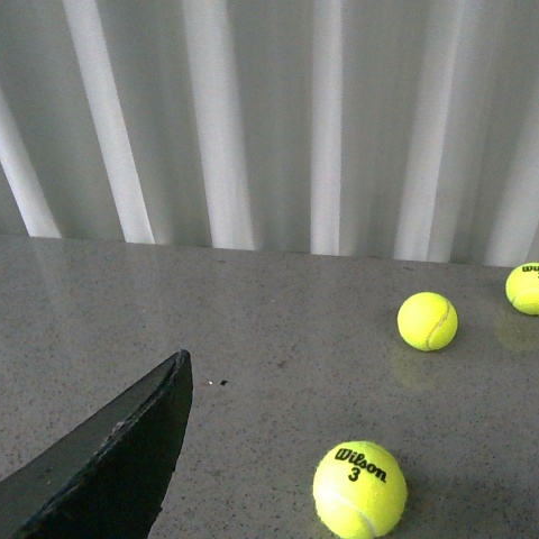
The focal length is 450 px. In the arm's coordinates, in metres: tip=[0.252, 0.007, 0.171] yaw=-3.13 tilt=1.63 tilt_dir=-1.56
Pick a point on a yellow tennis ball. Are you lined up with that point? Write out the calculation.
Yellow tennis ball: pixel (358, 489)
Going straight down, the gripper lands: below the image
Gap right in the image: about 0.015 m
Gap up in the image: about 0.127 m
Image right, in the arm's axes = (cos(yaw), sin(yaw)) = (cos(-3.13), sin(-3.13)) = (-1.000, -0.012)
Image up, in the arm's axes = (-sin(yaw), cos(yaw)) = (0.012, -1.000)
Move = gap right * image right + gap up * image up = 0.015 * (-1.000, -0.012) + 0.127 * (0.012, -1.000) = (-0.013, -0.127) m
Target = tip + move = (0.252, 0.007) + (-0.013, -0.127) = (0.239, -0.120) m
Distance to move = sqrt((-0.013)^2 + (-0.127)^2) = 0.128 m
Lined up (within 0.02 m)? 0.128 >= 0.02, so no
